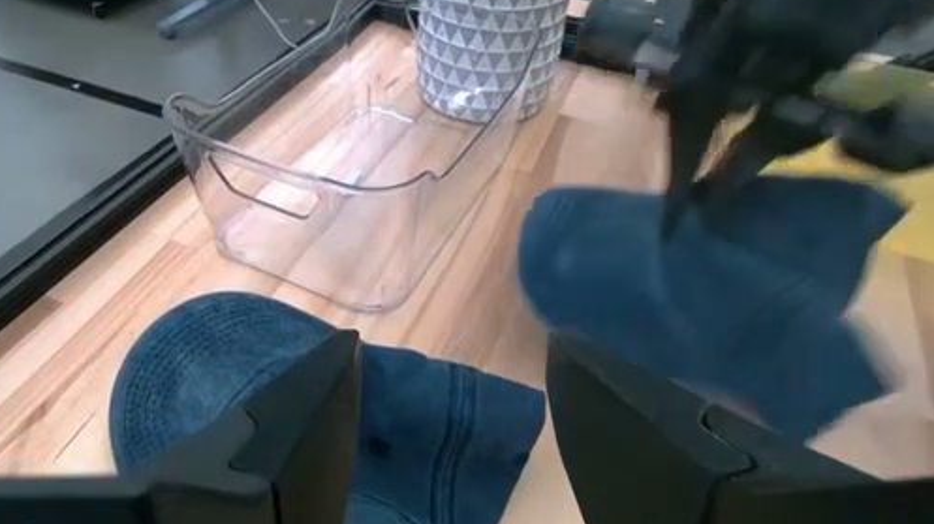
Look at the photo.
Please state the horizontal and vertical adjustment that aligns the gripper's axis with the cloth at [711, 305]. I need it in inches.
right: 5.8in, down: 2.9in
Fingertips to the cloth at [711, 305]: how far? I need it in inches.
approx. 9.9in
